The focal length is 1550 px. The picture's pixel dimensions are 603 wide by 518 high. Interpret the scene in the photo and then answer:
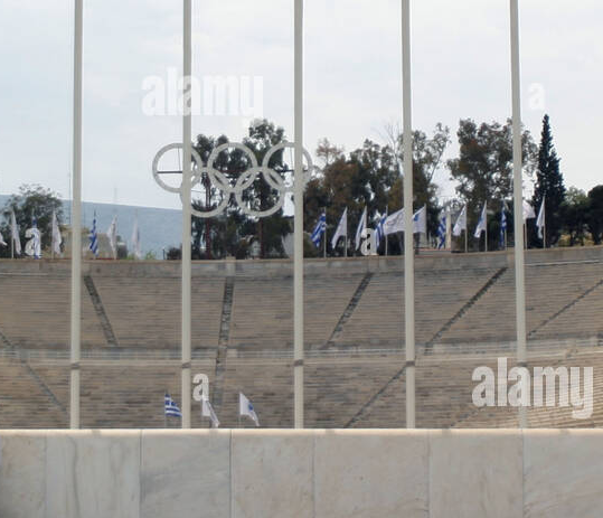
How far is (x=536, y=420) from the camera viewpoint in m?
35.4

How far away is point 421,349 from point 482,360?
6.20 ft

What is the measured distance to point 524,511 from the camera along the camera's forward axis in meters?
11.4

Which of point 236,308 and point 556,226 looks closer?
point 236,308

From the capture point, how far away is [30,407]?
128 ft

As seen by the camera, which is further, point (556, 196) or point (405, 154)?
point (556, 196)

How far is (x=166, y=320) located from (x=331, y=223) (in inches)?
908

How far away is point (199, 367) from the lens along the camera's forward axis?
42.6 metres

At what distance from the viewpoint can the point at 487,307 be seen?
4641cm

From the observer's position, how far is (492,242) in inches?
2940

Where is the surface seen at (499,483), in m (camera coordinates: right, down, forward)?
(1.42, 1.61, 11.40)

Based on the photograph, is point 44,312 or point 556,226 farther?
point 556,226

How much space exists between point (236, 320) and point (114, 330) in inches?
144

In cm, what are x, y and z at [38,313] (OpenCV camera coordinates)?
(-799, 168, 4685)

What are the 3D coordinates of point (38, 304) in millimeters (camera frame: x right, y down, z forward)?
(-8123, 1428, 47608)

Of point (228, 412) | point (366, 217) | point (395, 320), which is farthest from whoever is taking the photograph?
point (366, 217)

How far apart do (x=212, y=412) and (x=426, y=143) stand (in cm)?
4051

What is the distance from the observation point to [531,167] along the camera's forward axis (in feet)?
255

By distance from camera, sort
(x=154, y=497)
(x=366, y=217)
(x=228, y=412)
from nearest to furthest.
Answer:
(x=154, y=497), (x=228, y=412), (x=366, y=217)

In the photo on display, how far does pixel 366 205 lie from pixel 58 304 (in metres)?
16.0

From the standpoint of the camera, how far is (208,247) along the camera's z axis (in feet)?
224

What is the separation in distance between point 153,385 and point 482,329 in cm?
1005

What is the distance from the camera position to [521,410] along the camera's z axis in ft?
41.5
